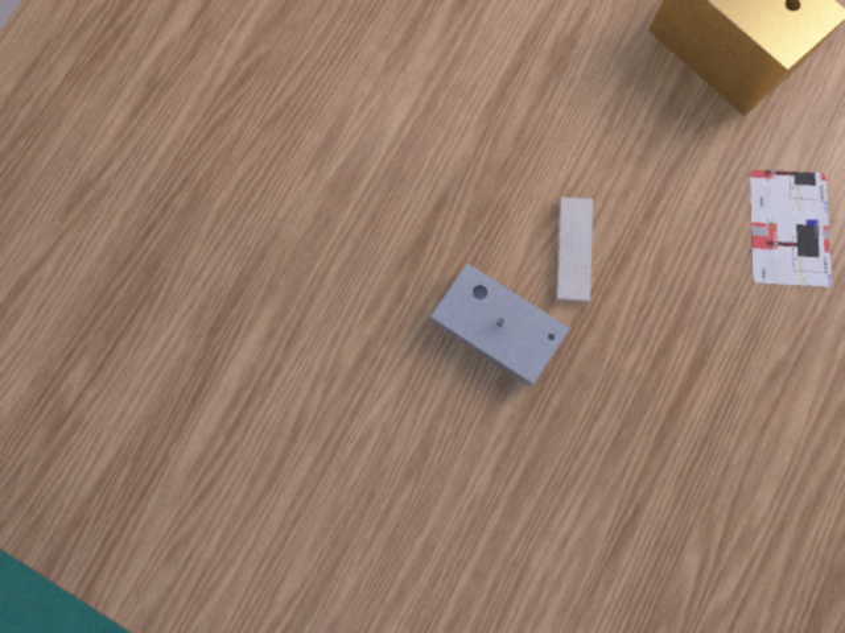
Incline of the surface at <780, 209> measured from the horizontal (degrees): 0°
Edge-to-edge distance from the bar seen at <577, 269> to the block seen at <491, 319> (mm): 17 mm
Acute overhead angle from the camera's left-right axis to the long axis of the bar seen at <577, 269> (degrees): 86°
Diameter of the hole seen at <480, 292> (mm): 10 mm
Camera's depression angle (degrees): 79°
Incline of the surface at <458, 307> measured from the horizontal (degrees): 0°
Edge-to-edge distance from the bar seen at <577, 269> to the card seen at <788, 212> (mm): 115 mm
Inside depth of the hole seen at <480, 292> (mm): 10 mm
